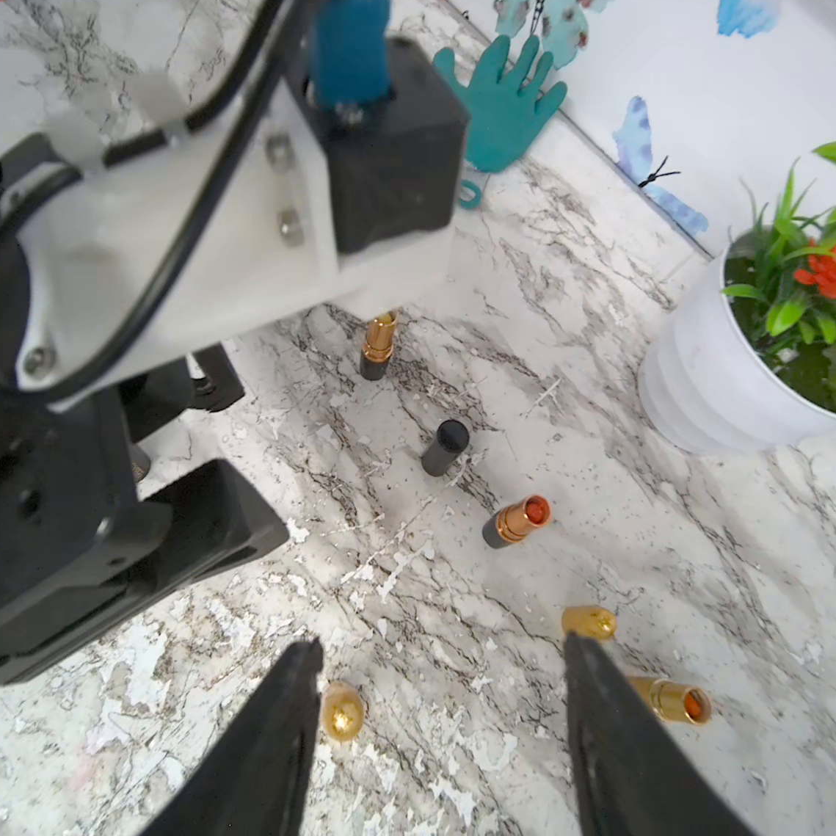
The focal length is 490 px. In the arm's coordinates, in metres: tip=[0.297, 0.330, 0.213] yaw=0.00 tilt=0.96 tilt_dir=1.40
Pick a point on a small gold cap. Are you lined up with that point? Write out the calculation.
Small gold cap: pixel (339, 710)
Going straight down, the gripper lands at: (343, 669)
Error right in the image: about -0.004 m
Error up in the image: about -0.016 m
Image right, in the arm's axes = (cos(yaw), sin(yaw)) = (cos(0.00), sin(0.00)) = (1.000, 0.000)
Image up, in the arm's axes = (-sin(yaw), cos(yaw)) = (0.000, 1.000)
Move = error right * image right + error up * image up = -0.004 * (1.000, 0.000) + (-0.016) * (0.000, 1.000) = (-0.004, -0.016) m
Target = tip + move = (0.297, 0.330) + (-0.004, -0.016) = (0.293, 0.314) m
Length of the move = sqrt((-0.004)^2 + (-0.016)^2) = 0.016 m
Lined up (within 0.02 m)? 0.016 < 0.02, so yes
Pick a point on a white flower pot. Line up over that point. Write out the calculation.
White flower pot: pixel (705, 382)
Going straight down, the gripper lands at: (343, 669)
Error right in the image: about 0.202 m
Error up in the image: about 0.149 m
Image right, in the arm's axes = (cos(yaw), sin(yaw)) = (cos(0.00), sin(0.00)) = (1.000, 0.000)
Image up, in the arm's axes = (-sin(yaw), cos(yaw)) = (0.000, 1.000)
Move = error right * image right + error up * image up = 0.202 * (1.000, 0.000) + 0.149 * (0.000, 1.000) = (0.202, 0.149) m
Target = tip + move = (0.297, 0.330) + (0.202, 0.149) = (0.499, 0.479) m
Length of the move = sqrt(0.202^2 + 0.149^2) = 0.251 m
Lined up already (within 0.02 m)? 0.251 >= 0.02, so no
